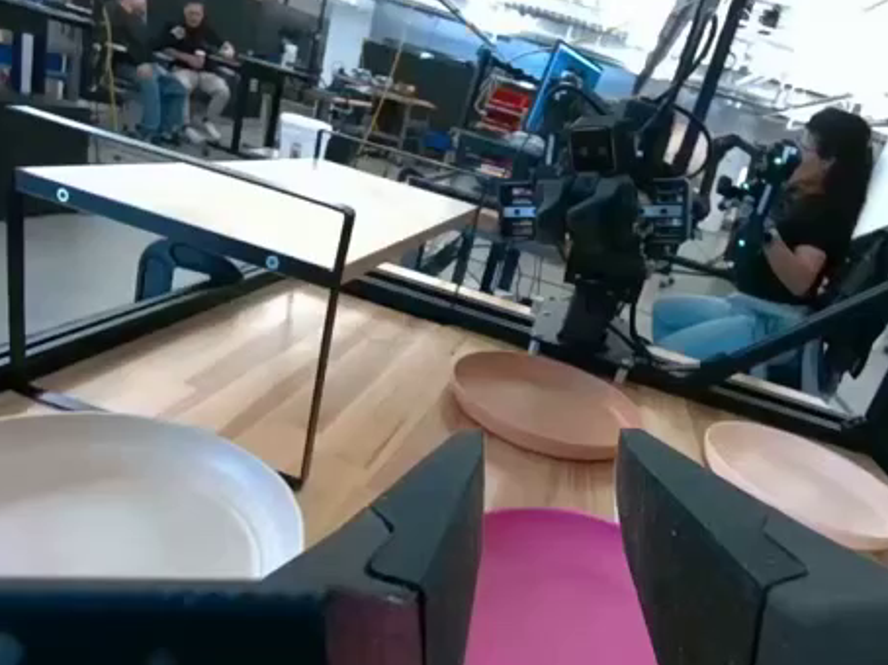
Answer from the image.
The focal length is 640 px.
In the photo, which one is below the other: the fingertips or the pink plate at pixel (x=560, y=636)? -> The pink plate at pixel (x=560, y=636) appears below the fingertips in the photo.
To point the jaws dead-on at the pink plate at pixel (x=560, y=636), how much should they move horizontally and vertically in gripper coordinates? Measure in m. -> The gripper should go 0.021 meters right and 0.204 meters down.
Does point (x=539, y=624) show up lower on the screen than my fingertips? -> Yes.
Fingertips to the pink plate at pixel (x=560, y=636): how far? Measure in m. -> 0.264 meters away.
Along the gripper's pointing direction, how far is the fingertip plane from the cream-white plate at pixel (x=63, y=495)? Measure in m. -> Something like 0.186 meters.
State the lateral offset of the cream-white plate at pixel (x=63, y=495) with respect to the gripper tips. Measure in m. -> Just about 0.241 meters left.
